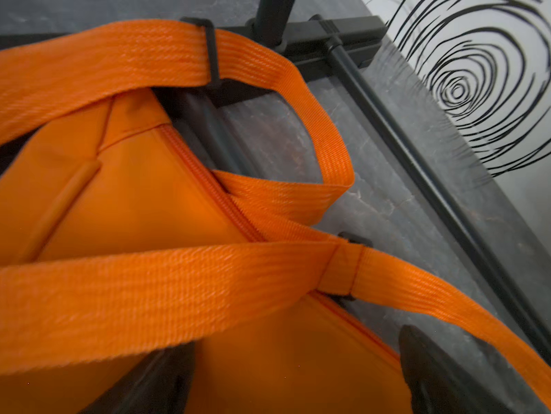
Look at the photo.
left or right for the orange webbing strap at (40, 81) left
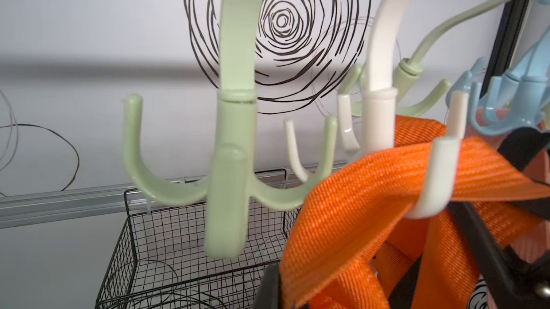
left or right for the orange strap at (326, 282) right
